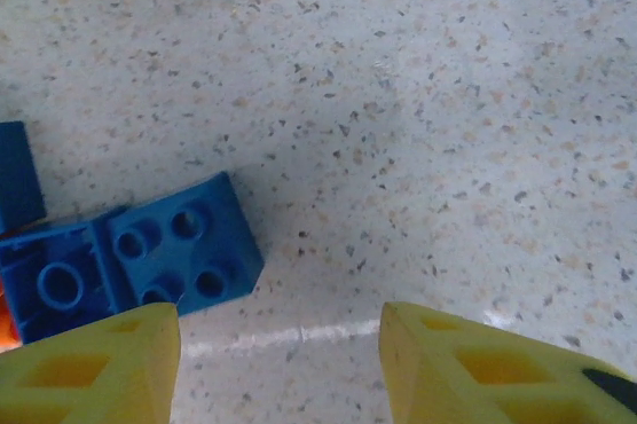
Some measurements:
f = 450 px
**Question:** Could the gripper sweep through the whole left half of the photo and hit the blue brick at (55, 269)?
**Answer:** Yes

**Question:** Relative to the blue brick at (55, 269), is the camera's pointing error a rightward one?
**Answer:** Yes

